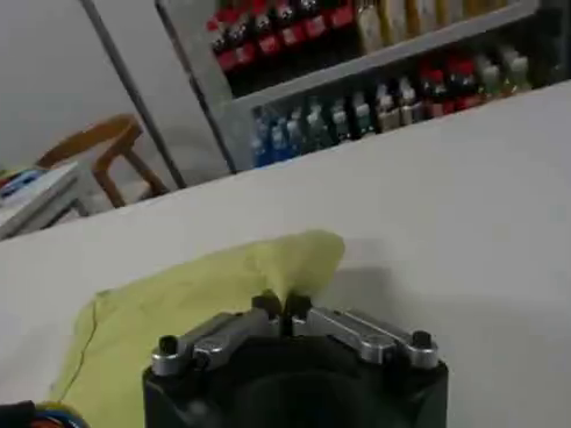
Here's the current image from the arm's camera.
Q: How far apart, point to point, are the spot at 199,149 and the spot at 199,83? Use feet.
A: 3.0 feet
Q: How far apart, point to point, are the spot at 27,339 and the spot at 292,119? Use feet.
A: 3.5 feet
Q: How far apart, point to point, are the spot at 155,151 and the spot at 234,86? Use feet.
A: 3.2 feet
Q: Camera-to-spot at 27,339 range? Use feet.
A: 1.3 feet
